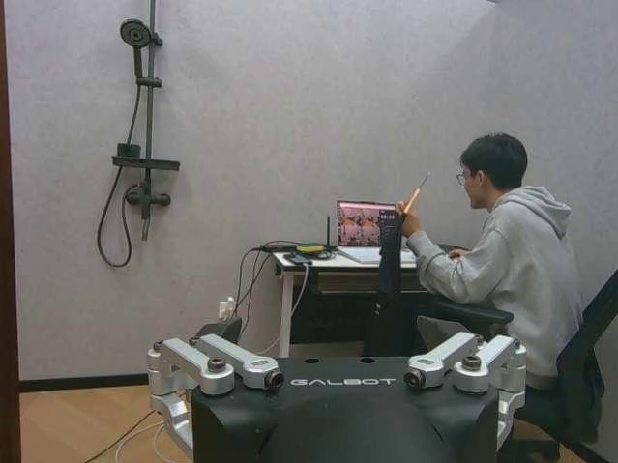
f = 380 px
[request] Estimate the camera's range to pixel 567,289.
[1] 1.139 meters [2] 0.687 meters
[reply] 1
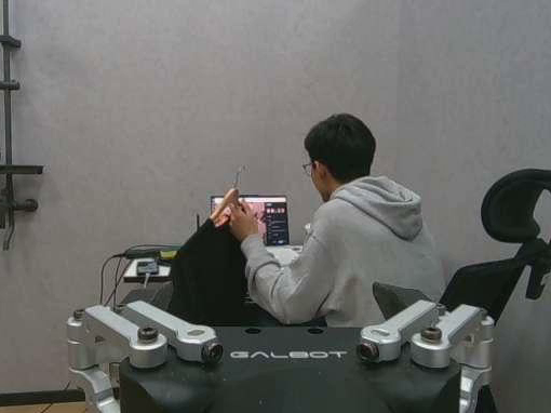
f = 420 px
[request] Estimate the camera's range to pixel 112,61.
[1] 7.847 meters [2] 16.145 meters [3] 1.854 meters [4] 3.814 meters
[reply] 3
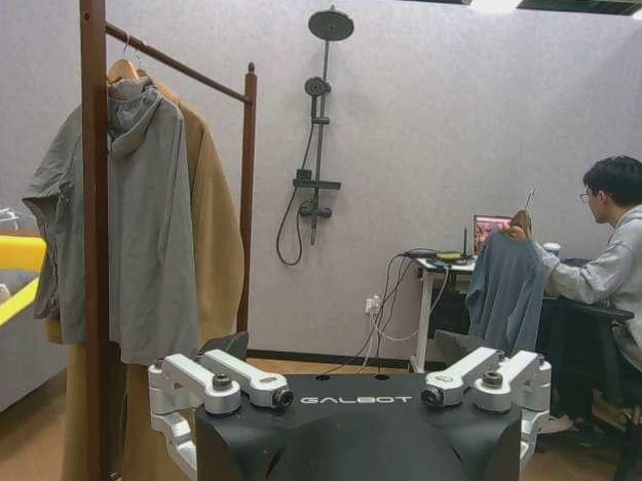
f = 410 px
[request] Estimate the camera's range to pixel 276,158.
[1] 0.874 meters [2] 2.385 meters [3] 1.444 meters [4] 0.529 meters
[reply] 2
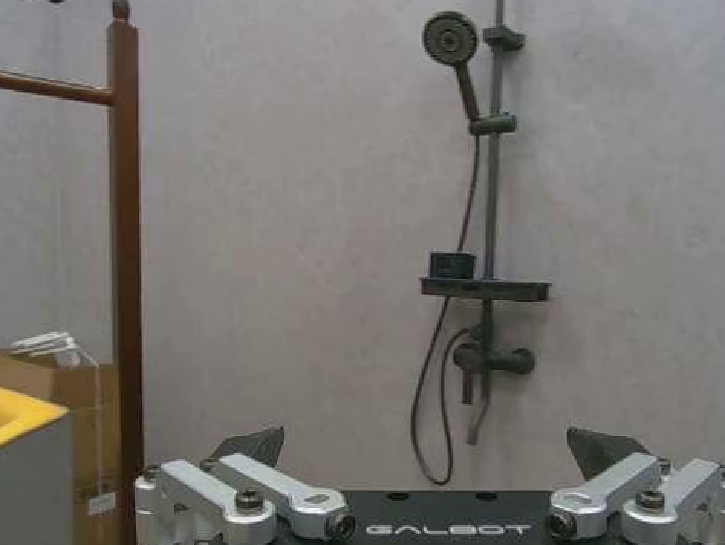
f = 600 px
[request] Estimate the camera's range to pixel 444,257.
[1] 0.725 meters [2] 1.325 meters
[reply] 2
